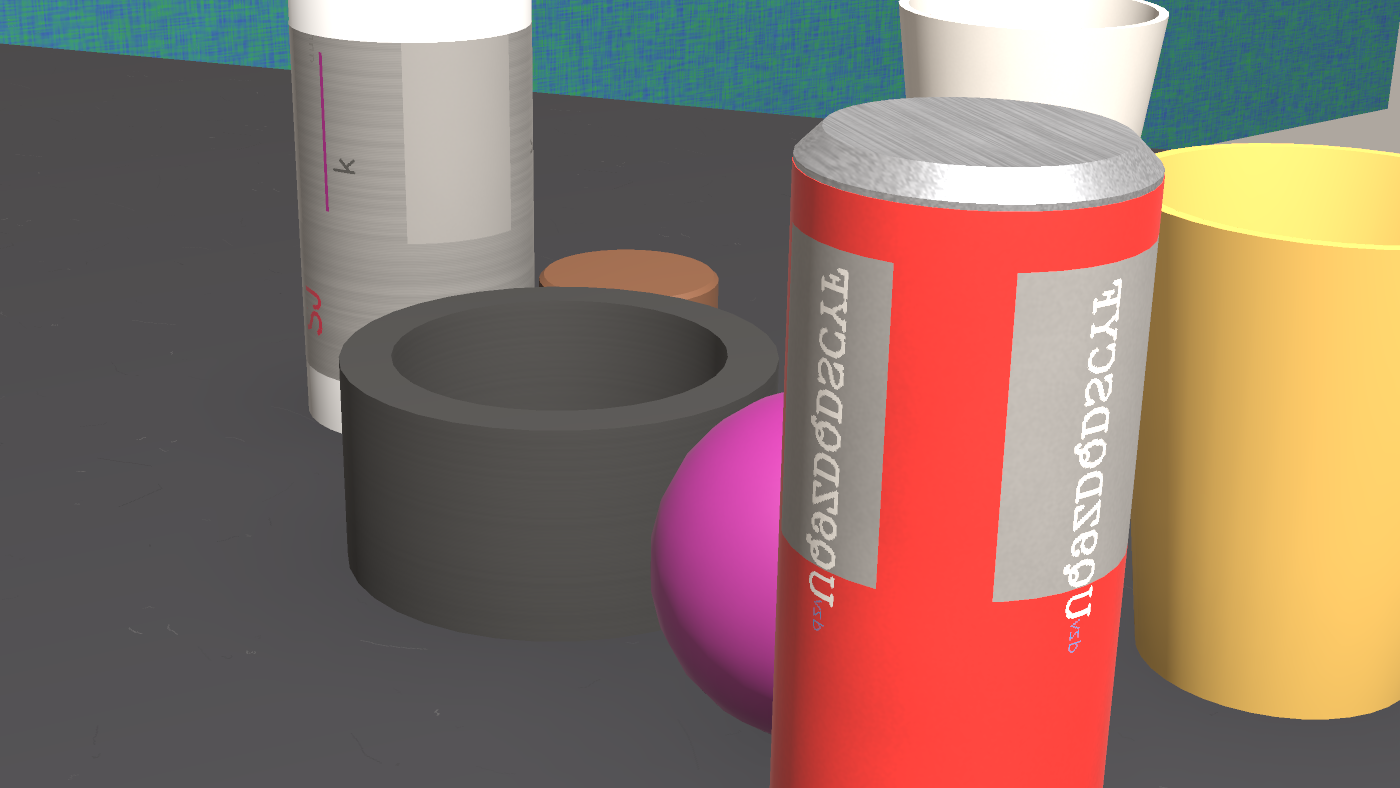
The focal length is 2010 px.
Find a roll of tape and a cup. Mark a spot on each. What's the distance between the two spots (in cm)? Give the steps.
Roll of tape: at (531, 480), depth ≈ 41.4 cm
Cup: at (1273, 432), depth ≈ 37.6 cm
Offset in the image plane ≈ 14.2 cm
Depth offset = 41.4 - 37.6 = 3.8 cm
Distance = √(offset in the image plane² + depth offset²) = √(14.2² + 3.8²) = 14.7 cm
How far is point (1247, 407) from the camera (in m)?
0.377
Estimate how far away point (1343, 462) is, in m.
0.375
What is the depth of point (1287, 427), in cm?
37.4
